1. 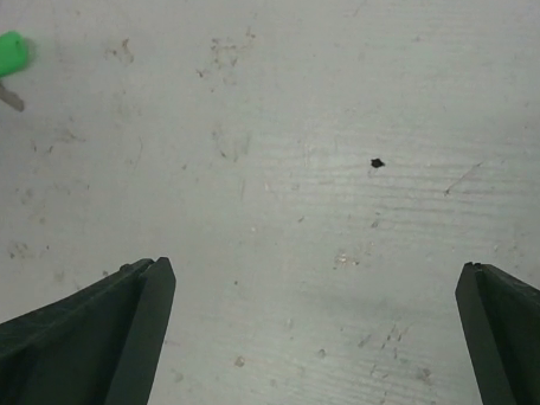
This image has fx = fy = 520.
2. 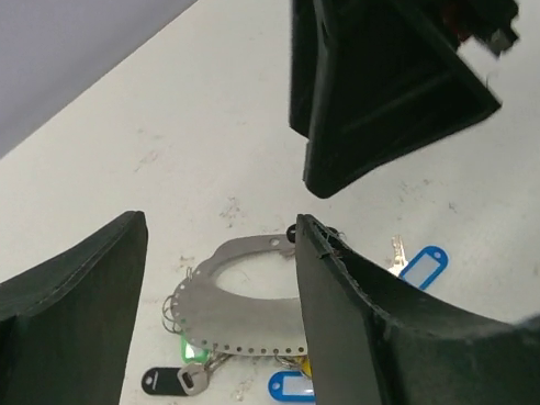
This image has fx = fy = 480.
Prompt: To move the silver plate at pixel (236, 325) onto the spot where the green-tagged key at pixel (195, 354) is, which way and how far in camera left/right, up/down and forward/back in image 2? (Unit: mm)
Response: 35 mm left, 22 mm down, 6 mm back

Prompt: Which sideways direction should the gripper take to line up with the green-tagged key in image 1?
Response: left

